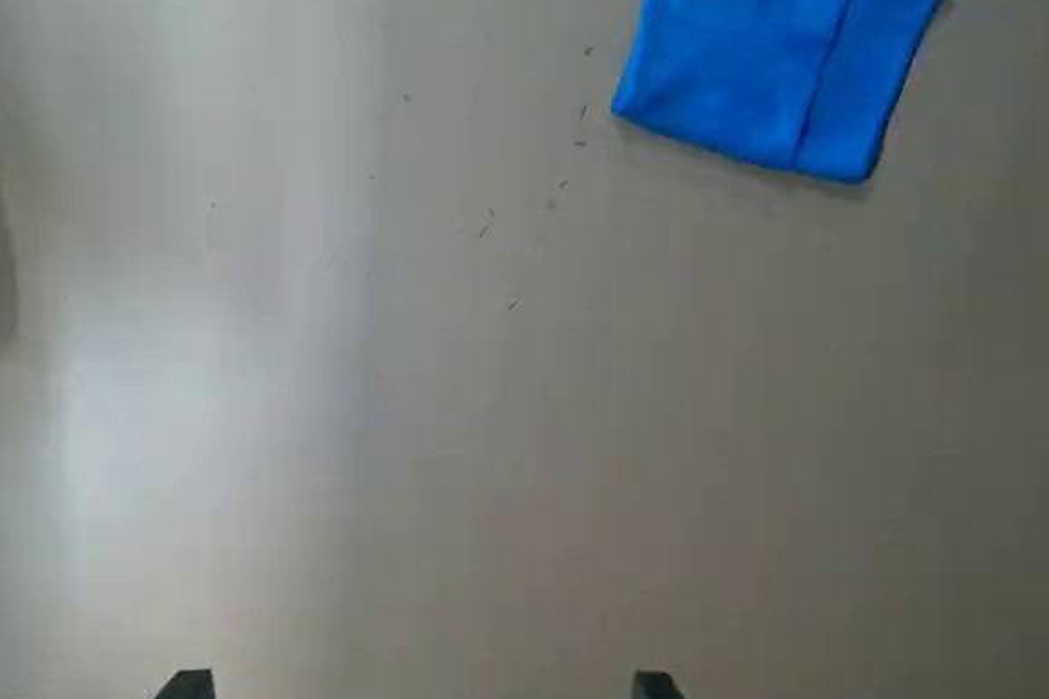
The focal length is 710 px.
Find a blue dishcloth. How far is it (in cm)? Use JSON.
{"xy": [779, 79], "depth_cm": 44.1}
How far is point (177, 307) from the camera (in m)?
0.519
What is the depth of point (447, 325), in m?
0.512
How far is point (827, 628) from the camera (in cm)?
57.2
